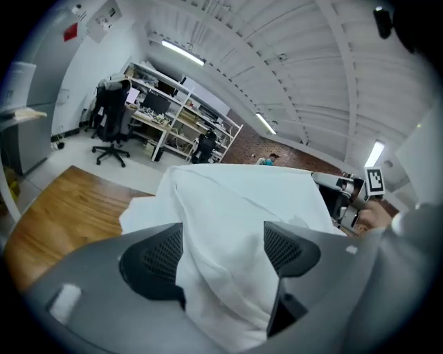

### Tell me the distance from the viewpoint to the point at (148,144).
197 centimetres

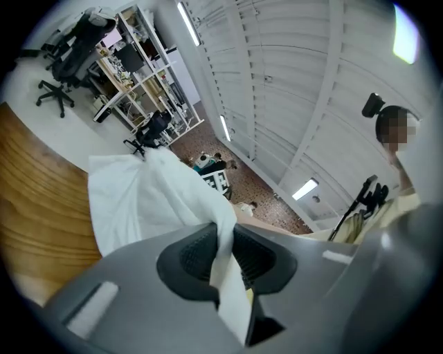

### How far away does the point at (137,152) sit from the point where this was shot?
185 centimetres

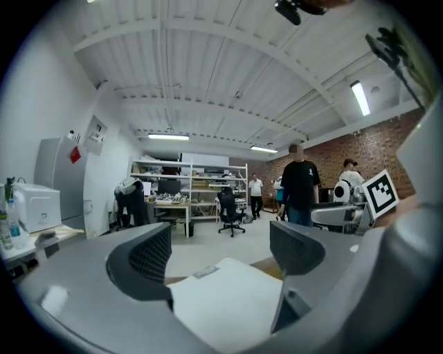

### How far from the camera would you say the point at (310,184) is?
103 centimetres

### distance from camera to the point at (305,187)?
104 centimetres

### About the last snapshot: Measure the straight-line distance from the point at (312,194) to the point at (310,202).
10 centimetres

